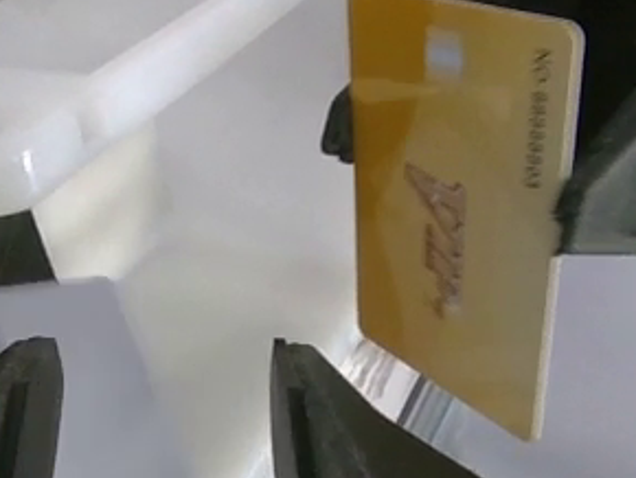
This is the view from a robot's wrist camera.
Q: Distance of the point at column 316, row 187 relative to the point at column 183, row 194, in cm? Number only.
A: 5.8
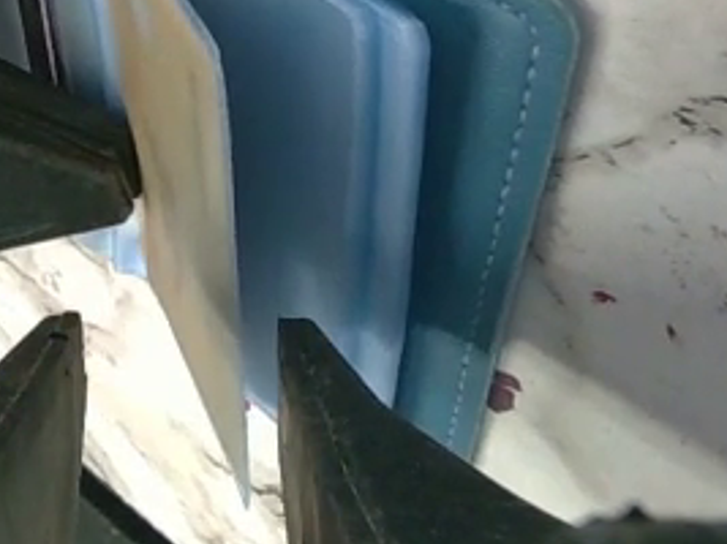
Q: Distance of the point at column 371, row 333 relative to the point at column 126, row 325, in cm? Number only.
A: 10.8
